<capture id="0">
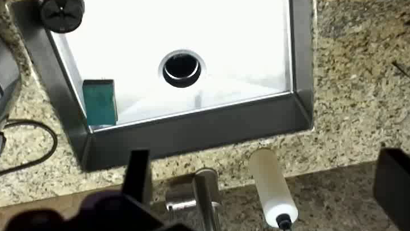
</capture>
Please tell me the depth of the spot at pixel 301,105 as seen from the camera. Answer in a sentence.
It's about 100.5 centimeters away.
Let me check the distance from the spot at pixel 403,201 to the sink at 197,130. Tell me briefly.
86.5 centimeters
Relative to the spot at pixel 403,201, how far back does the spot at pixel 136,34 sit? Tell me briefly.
80.4 centimeters.
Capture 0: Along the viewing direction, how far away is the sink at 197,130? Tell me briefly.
Somewhere near 100.3 centimeters.
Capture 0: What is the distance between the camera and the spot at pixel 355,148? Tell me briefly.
Around 97.9 centimeters.
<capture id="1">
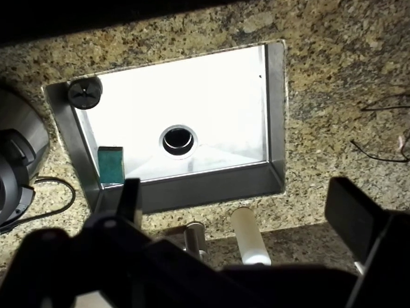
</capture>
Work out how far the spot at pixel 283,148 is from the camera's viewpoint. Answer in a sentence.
That's 90.9 centimeters.
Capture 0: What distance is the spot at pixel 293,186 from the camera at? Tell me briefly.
Approximately 97.1 centimeters.
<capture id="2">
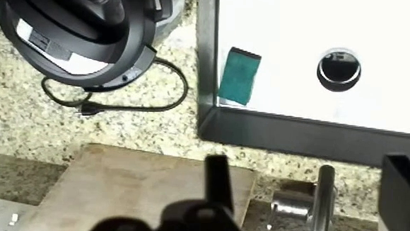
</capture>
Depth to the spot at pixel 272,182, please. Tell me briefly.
106.8 centimeters, roughly.
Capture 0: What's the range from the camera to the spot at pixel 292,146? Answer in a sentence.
It's roughly 95.4 centimeters from the lens.
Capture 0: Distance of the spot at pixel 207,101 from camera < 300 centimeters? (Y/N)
Y.
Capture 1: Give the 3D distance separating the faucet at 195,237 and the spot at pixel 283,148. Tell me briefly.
Approximately 36.2 centimeters.
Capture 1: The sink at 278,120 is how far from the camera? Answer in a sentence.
I'd say 89.8 centimeters.
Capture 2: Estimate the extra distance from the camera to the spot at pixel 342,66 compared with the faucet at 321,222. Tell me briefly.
39.0 centimeters farther.
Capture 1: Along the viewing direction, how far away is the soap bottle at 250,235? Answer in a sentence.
That's 87.5 centimeters.
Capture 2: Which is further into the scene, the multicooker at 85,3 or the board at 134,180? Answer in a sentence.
The board, it's more distant.
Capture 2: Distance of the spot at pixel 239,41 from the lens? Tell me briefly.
Roughly 112.3 centimeters from the viewpoint.
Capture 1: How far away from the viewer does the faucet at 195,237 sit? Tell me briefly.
Somewhere near 68.3 centimeters.
